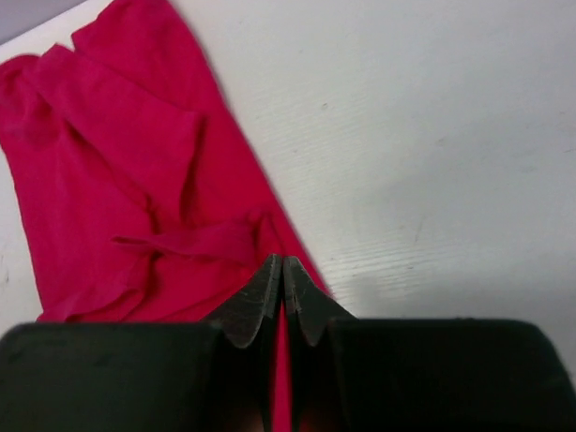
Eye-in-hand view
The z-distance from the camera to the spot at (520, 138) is 220 mm.
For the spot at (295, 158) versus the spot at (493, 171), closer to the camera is the spot at (493, 171).
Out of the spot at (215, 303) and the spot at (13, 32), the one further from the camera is the spot at (13, 32).
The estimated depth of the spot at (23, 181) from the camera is 354 mm.
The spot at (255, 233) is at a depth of 258 mm.
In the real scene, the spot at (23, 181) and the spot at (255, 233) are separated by 260 mm, point to point.
